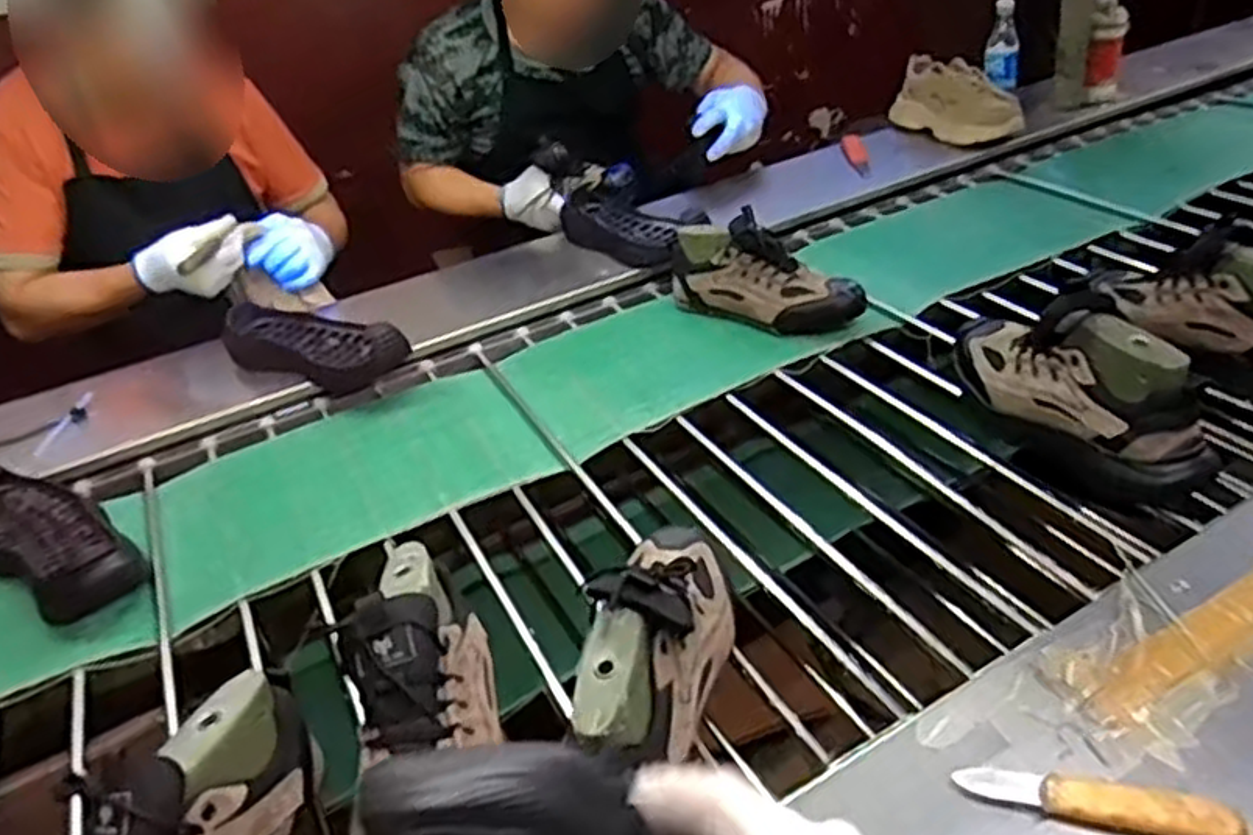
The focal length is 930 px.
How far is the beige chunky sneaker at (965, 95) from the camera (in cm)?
173.6
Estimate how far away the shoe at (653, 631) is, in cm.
70.1
